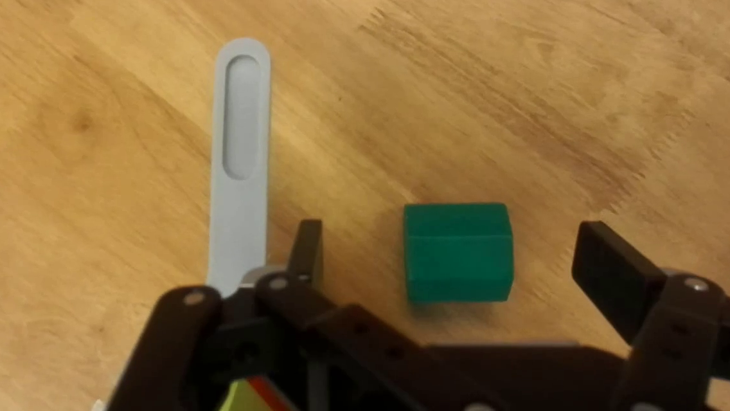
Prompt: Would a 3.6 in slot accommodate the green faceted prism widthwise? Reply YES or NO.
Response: YES

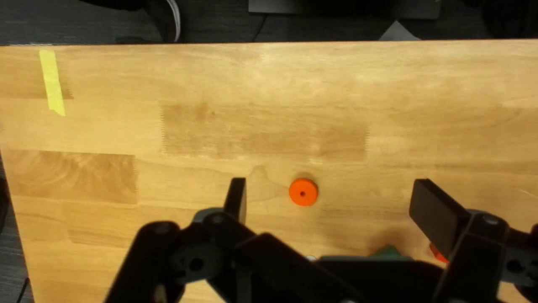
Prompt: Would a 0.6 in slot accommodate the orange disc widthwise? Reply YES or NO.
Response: NO

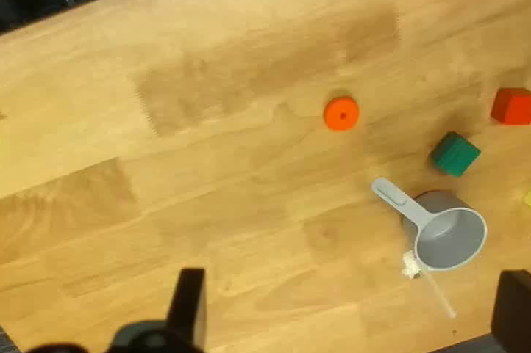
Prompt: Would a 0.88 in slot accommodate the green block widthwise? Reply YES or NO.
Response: NO

